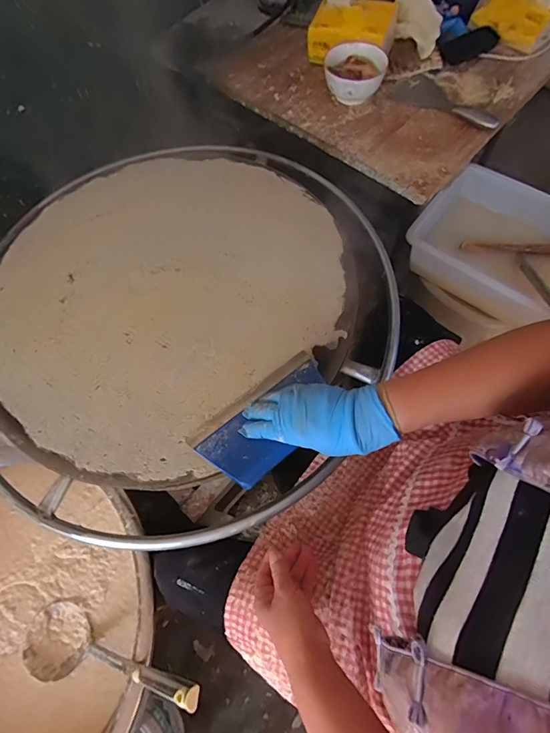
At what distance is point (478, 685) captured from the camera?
0.709 feet

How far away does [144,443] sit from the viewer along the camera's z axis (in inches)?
20.18

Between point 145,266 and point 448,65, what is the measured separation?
2.544 ft

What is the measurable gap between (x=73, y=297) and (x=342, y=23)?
0.762m

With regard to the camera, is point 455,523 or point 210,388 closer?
point 455,523

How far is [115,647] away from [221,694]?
384 millimetres

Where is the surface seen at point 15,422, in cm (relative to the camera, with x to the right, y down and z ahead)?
(-35.2, 7.6, 53.2)

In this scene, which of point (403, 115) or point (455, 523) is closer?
point (455, 523)

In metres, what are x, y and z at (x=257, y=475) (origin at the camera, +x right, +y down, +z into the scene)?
(-0.018, 0.118, 0.423)

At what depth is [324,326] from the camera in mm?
566

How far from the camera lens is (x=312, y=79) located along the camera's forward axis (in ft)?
2.802

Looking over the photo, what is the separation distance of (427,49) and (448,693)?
1076mm

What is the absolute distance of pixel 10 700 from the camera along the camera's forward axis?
0.621m

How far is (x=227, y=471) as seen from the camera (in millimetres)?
440

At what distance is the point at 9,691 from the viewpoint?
0.624 metres

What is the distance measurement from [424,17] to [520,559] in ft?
3.361

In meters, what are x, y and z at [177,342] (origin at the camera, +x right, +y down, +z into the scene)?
(-0.142, -0.034, 0.570)

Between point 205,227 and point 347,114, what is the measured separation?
406 mm

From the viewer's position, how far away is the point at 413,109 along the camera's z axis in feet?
2.582

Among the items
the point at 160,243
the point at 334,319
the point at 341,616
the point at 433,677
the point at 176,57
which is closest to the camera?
the point at 433,677

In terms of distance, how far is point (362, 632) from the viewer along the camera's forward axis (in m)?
0.440

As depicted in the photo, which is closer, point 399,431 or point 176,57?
point 399,431

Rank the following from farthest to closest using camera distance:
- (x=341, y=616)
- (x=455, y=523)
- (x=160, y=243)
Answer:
(x=160, y=243) > (x=341, y=616) > (x=455, y=523)
